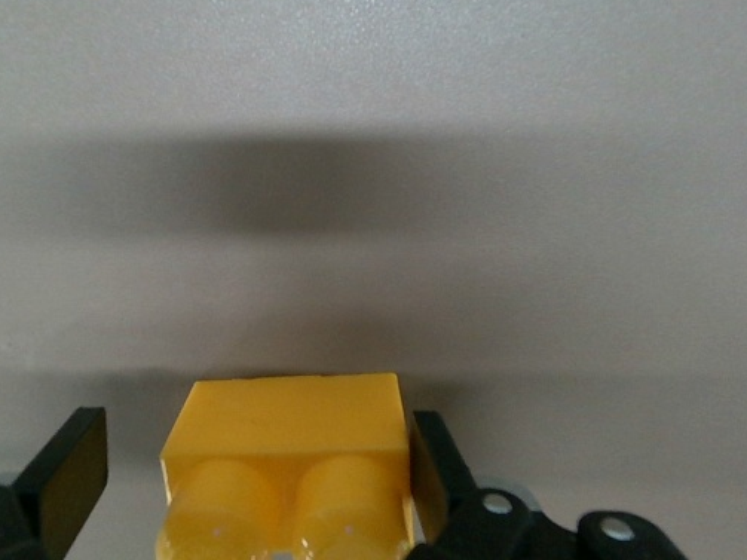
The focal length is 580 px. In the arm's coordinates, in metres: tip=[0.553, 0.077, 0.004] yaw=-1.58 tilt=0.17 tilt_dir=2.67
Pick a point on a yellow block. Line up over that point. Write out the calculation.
Yellow block: pixel (287, 459)
Spot straight below the gripper: (259, 427)
Error right in the picture ≈ 0.010 m
Error up in the picture ≈ 0.006 m, ignoring height (the point only appears below the landing spot because of the viewpoint)
Picture right, in the arm's axes = (cos(yaw), sin(yaw)) = (cos(-1.58), sin(-1.58)) = (-0.009, -1.000)
Picture up, in the arm's axes = (-sin(yaw), cos(yaw)) = (1.000, -0.009)
Move = error right × picture right + error up × picture up = 0.010 × (-0.009, -1.000) + 0.006 × (1.000, -0.009) = (0.006, -0.010) m
New position = tip + move = (0.553, 0.077) + (0.006, -0.010) = (0.559, 0.067) m
Distance to move = √(0.006² + (-0.010)²) = 0.012 m
Already lined up (within 0.02 m)? 0.012 < 0.02, so yes
